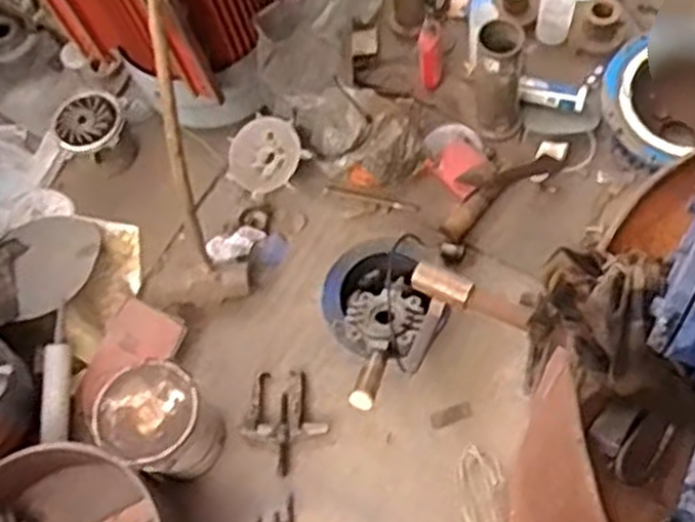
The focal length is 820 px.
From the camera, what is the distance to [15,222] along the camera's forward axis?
1797 millimetres

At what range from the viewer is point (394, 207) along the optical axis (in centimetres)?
175.8

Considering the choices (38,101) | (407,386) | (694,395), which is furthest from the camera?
(38,101)

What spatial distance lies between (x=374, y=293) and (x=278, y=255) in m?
0.251

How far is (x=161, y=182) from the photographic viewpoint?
5.900 feet

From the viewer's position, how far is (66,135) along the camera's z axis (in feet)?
5.785

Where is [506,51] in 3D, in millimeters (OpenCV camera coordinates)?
(309, -404, 1570)

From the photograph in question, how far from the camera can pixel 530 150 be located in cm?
178.4

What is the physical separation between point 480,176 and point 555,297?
1118 mm

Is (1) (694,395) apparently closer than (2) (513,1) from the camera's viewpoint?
Yes

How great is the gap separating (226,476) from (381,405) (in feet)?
1.047

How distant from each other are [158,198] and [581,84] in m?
0.965

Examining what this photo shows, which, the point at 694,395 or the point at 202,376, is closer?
the point at 694,395

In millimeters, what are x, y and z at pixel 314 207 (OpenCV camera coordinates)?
(-69, -114, 1768)

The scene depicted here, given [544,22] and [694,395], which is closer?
[694,395]

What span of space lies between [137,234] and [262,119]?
0.361 metres

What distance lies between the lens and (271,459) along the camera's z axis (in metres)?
1.568

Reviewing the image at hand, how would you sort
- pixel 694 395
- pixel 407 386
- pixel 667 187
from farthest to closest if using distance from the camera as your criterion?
1. pixel 407 386
2. pixel 667 187
3. pixel 694 395

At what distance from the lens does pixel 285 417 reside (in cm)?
157.2

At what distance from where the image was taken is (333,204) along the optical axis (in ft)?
5.786

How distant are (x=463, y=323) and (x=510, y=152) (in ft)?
1.429

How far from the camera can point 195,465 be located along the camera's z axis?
4.861 ft

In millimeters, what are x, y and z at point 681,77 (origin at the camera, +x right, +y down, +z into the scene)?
(733, -404, 1754)
